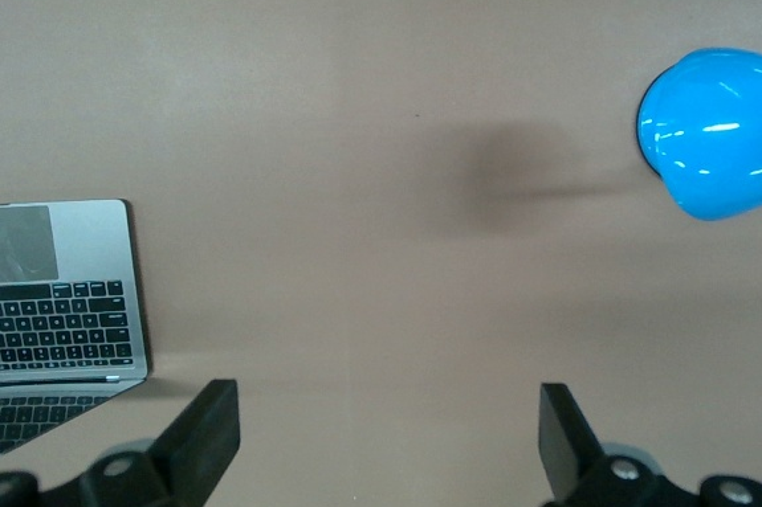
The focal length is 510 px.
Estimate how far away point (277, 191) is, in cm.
56.8
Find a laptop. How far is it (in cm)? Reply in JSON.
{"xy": [74, 351], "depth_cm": 58.6}
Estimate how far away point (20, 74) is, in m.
0.55
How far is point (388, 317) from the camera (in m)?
0.59
